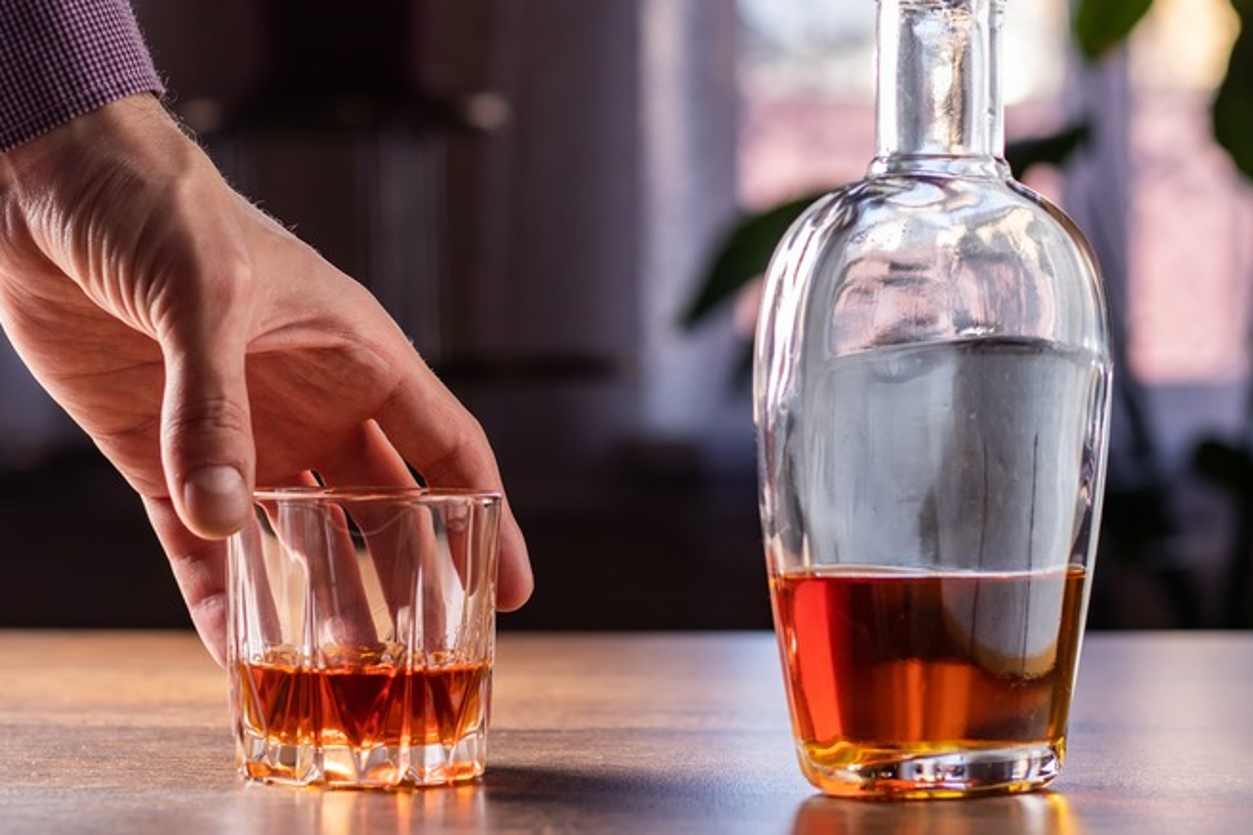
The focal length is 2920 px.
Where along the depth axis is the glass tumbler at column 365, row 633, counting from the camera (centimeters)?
82.4cm
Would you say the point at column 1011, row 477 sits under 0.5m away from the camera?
No
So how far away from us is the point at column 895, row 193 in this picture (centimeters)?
82.1cm
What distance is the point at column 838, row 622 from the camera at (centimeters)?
80.1cm
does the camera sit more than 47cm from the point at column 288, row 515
Yes
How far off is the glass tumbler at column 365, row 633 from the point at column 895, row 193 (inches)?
7.6in
